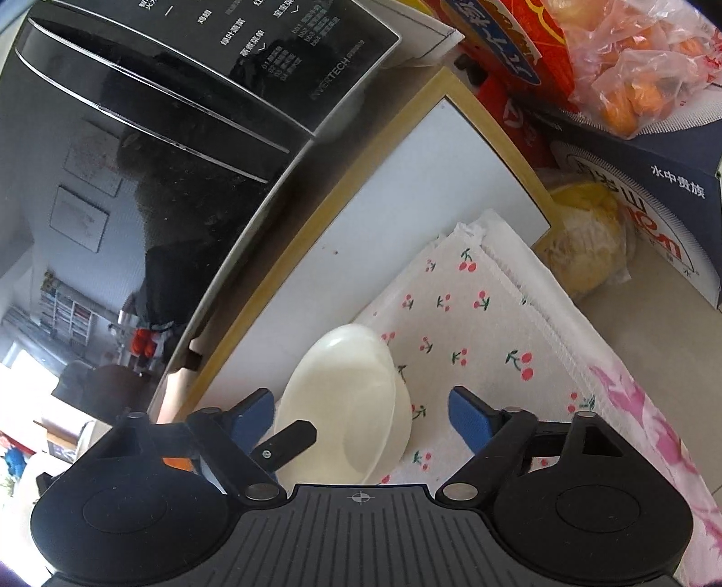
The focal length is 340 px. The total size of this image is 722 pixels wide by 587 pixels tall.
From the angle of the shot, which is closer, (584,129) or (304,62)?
(304,62)

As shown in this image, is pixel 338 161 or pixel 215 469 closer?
pixel 215 469

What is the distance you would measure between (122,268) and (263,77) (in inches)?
6.22

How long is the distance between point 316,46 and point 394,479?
239mm

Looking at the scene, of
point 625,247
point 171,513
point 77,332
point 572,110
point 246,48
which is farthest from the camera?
point 625,247

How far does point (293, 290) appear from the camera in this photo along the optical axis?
0.279 m

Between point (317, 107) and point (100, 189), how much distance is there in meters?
0.145

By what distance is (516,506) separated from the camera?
45mm

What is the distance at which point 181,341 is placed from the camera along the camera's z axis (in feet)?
0.784

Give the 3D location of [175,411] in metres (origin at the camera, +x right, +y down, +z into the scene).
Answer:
(-0.233, 0.145, 0.361)

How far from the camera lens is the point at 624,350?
0.346 metres

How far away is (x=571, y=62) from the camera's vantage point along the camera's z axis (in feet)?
0.768

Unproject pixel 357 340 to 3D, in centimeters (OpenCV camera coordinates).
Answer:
(-0.2, 2.8, 19.9)

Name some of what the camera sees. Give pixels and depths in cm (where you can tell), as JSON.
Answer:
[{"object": "bowl", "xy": [347, 407]}, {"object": "yellowish fruit", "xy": [583, 243], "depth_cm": 35.4}, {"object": "dark blue box", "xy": [656, 189]}]

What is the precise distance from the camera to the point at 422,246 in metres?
0.271

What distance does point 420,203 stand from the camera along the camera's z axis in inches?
9.81

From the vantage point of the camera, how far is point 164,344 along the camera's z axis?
0.238m

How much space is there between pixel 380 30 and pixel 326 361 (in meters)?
0.202
